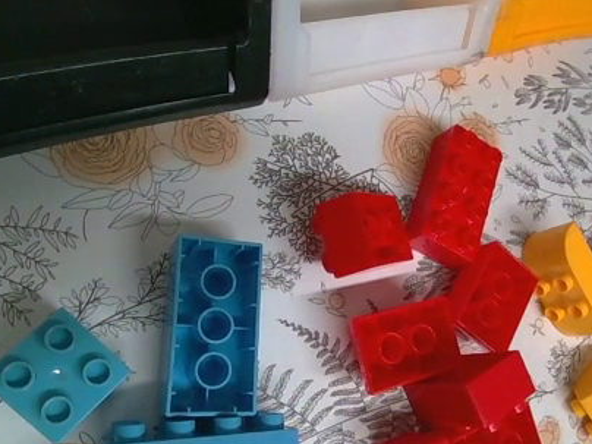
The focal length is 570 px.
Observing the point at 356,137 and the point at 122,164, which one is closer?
the point at 122,164

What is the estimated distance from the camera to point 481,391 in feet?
0.702

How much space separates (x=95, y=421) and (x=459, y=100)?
0.234 m

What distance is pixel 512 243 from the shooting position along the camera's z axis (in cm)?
29.8

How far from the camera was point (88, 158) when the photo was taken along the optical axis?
9.10 inches

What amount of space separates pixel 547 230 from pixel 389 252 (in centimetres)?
10.4

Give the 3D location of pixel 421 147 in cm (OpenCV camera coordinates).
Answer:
(6.5, -3.8, 29.1)

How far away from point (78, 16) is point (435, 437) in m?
0.220

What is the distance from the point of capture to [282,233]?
252 millimetres

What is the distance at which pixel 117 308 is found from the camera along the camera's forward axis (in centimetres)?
22.1

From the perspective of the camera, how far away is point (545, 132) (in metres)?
0.328

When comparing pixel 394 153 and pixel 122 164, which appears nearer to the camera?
pixel 122 164

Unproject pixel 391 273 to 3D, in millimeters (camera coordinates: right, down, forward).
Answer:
(46, 24, 267)

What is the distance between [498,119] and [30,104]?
0.235m

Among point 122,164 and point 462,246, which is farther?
point 462,246

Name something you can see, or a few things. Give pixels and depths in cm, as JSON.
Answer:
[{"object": "red legos", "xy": [405, 345], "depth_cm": 23.4}, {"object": "blue legos", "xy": [214, 323], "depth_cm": 21.4}]

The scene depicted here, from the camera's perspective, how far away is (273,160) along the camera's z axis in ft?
0.850

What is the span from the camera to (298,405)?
235 mm
